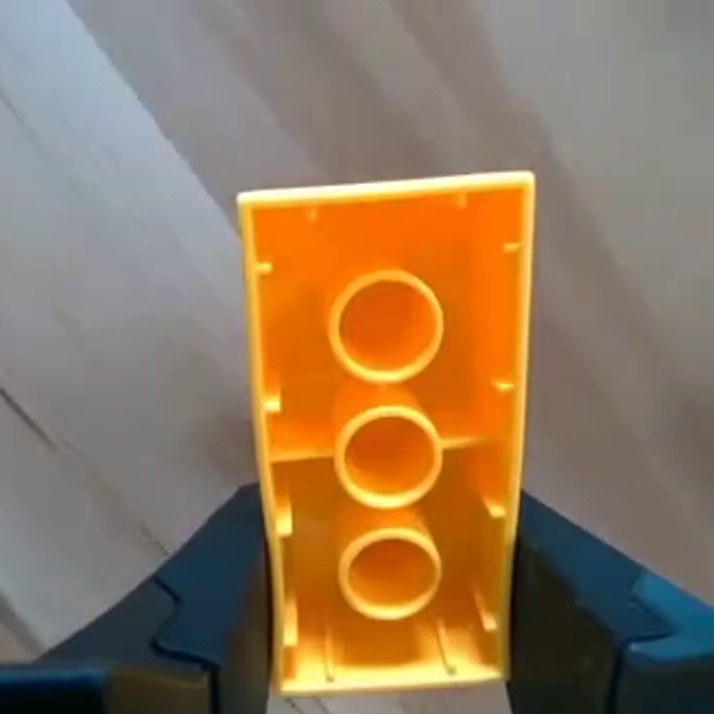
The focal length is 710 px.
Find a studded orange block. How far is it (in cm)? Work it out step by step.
Position in the image: (389, 263)
Endpoints: (385, 183), (419, 687)
Size in the image = √((419 − 385)² + (687 − 183)²) = 505 px
Actual size ≈ 5.9 cm
Distance from the camera = focal length × actual size / size in the image = 710 × 5.9 / 505 = 8.3 cm
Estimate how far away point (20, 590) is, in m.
0.15
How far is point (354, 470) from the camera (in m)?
0.08
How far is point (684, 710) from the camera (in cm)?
5.3
